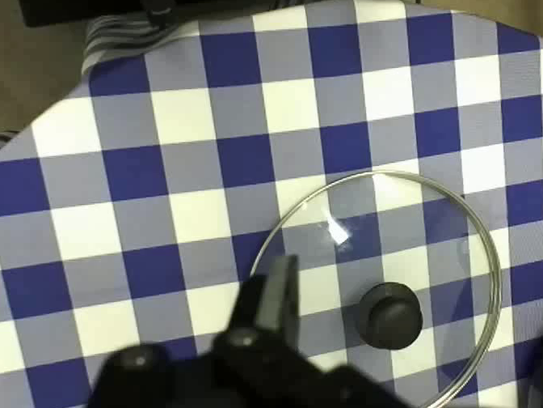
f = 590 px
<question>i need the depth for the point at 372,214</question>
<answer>53.6 centimetres.</answer>
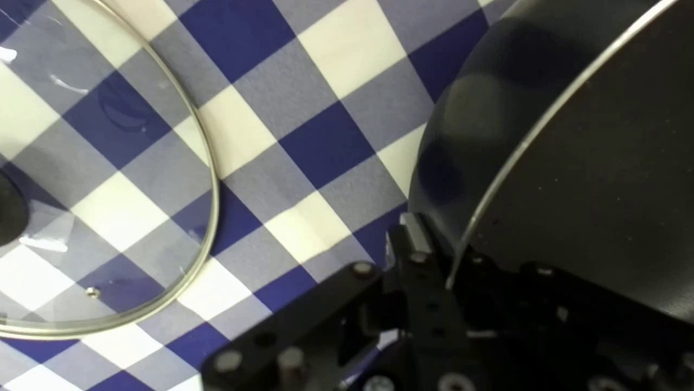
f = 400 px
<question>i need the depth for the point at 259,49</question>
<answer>22.2 centimetres.</answer>
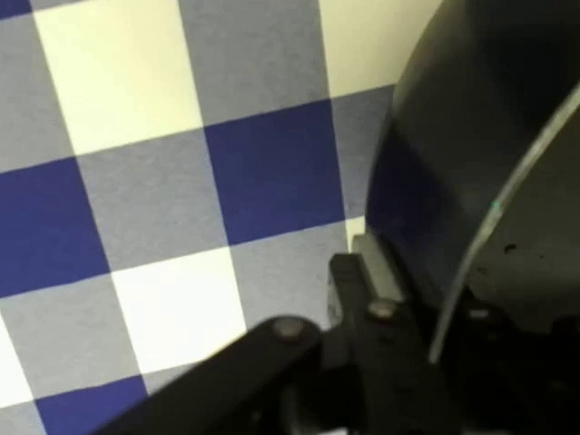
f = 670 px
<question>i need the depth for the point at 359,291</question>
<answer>14.5 centimetres.</answer>
